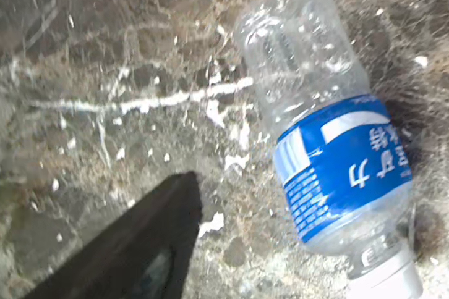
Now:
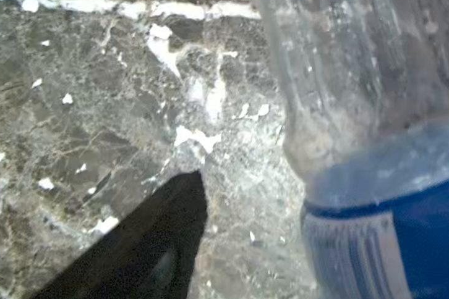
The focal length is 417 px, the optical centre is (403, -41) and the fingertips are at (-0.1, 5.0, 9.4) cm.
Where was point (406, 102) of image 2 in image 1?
[313, 94]
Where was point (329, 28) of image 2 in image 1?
[277, 70]
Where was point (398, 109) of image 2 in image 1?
[310, 97]
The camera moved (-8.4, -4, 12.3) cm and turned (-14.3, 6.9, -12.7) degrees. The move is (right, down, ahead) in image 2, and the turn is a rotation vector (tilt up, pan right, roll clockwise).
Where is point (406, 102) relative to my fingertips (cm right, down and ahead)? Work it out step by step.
In image 1: (313, 94)
Lens distortion: small
With the camera's turn undone = (313, 94) rotated by (14.3, -6.9, 12.7) degrees = (248, -39)
Parallax in x = 248 - 406 = -158 px
Pixels from centre = 248 - 403 = -155 px
Depth = (focal length * move right - pixels from centre * move ahead) / parallax = (417 * (-8.4) - (-155) * 12.3) / (-158) = (-3502.8 - (-1906.5)) / (-158) = -1596.3 / (-158) = 10.1 cm
Right of the camera ≈ 0.1 cm
Down from the camera ≈ 3.2 cm
From the fingertips = (right, down, depth) - fingertips = (0.1, 3.2, 10.1) - (-0.1, 5.0, 9.4) = (0.2, -1.8, 0.7) cm
Between the fingers? maybe
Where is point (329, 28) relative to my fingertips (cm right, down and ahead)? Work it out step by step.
In image 1: (277, 70)
Lens distortion: small
With the camera's turn undone = (277, 70) rotated by (14.3, -6.9, 12.7) degrees = (214, -70)
Parallax in x = 214 - 329 = -115 px
Pixels from centre = 214 - 403 = -189 px
Depth = (focal length * move right - pixels from centre * move ahead) / parallax = (417 * (-8.4) - (-189) * 12.3) / (-115) = (-3502.8 - (-2324.7)) / (-115) = -1178.1 / (-115) = 10.2 cm
Right of the camera = (x - centre x) * depth / focal length = (329 - 403) * 10.2 / 417 = -1.8 cm
Down from the camera = (y - centre y) * depth / focal length = (28 - (-41)) * 10.2 / 417 = 1.7 cm
From the fingertips = (right, down, depth) - fingertips = (-1.8, 1.7, 10.2) - (-0.1, 5.0, 9.4) = (-1.7, -3.3, 0.8) cm
Between the fingers? no
